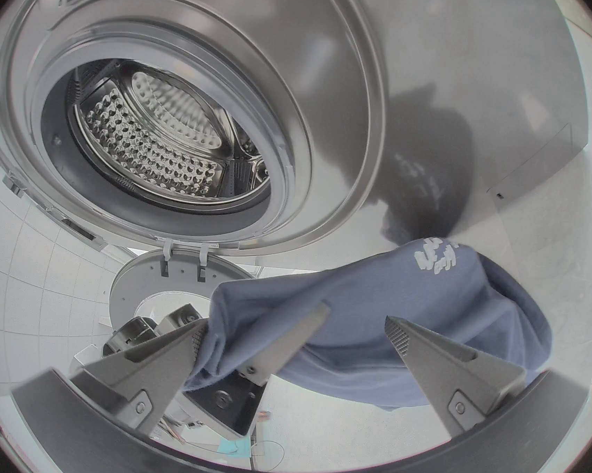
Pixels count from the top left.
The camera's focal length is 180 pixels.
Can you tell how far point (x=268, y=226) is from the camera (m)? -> About 0.245m from the camera.
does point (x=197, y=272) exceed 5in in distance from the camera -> Yes.
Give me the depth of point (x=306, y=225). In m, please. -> 0.256m from the camera.
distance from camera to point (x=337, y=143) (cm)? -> Roughly 11.9cm.
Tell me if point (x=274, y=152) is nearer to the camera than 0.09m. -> No.
